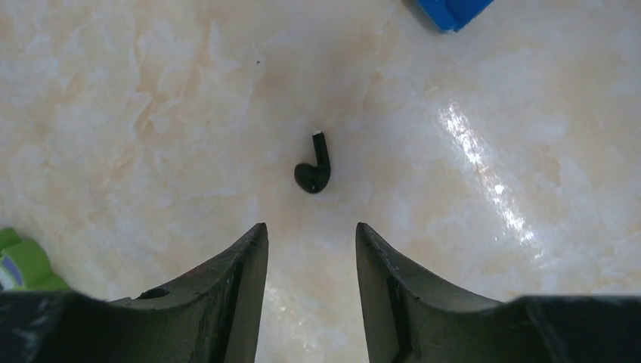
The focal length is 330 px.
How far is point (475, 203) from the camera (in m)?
0.162
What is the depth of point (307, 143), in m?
0.171
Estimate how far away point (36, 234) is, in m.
0.222
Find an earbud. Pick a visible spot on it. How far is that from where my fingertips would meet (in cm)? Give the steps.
Where the fingertips would meet: at (311, 229), depth ≈ 14.9 cm
Earbud: at (310, 175), depth ≈ 16.9 cm
Forward = object depth - fingertip depth = 16.9 - 14.9 = 2.0 cm
Right of the fingertips ≈ -0.1 cm
Down from the fingertips ≈ -2.5 cm
Straight-line distance = sqrt(forward^2 + right^2 + down^2) = sqrt(2.0^2 + (-0.1)^2 + (-2.5)^2) = 3.2 cm
